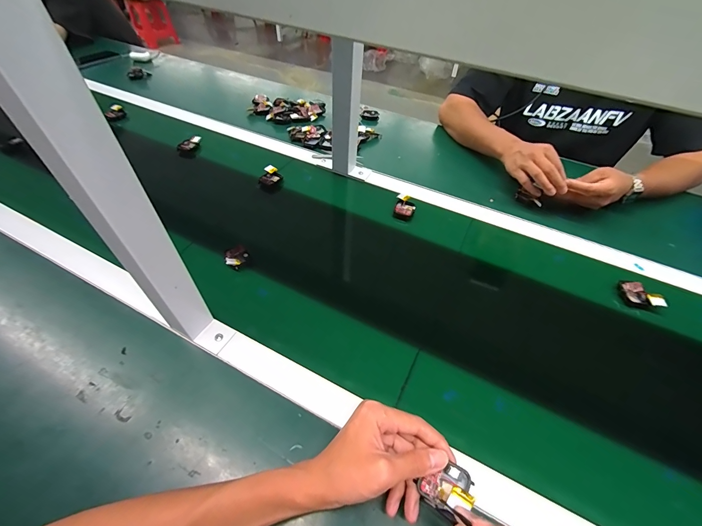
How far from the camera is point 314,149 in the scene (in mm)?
739

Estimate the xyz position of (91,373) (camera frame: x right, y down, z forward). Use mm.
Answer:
(-314, 133, 388)

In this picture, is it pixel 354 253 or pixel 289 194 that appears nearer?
pixel 289 194

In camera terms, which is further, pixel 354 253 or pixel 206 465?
pixel 354 253

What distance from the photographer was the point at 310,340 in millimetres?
460

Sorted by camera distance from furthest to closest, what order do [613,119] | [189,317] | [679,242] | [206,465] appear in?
[613,119]
[679,242]
[189,317]
[206,465]

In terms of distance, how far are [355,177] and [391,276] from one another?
1.269 feet

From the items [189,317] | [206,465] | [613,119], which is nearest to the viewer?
[206,465]

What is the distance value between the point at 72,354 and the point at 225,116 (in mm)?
917

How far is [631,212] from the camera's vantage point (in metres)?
0.644

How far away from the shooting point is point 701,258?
0.564 metres

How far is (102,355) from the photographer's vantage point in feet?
1.322

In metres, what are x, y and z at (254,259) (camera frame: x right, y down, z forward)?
(-0.213, -0.007, 0.708)

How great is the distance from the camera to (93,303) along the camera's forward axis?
44.3cm

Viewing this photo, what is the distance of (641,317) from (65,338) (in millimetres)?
821

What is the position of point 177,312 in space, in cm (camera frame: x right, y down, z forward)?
(-21.5, 6.1, 39.8)

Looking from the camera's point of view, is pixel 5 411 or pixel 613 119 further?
pixel 613 119

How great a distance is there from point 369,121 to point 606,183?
0.543m

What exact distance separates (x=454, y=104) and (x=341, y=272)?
52.0 centimetres

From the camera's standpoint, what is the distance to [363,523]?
312mm

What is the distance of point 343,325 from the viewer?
0.475 meters

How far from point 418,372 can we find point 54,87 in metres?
0.419

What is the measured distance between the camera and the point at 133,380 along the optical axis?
0.388 metres
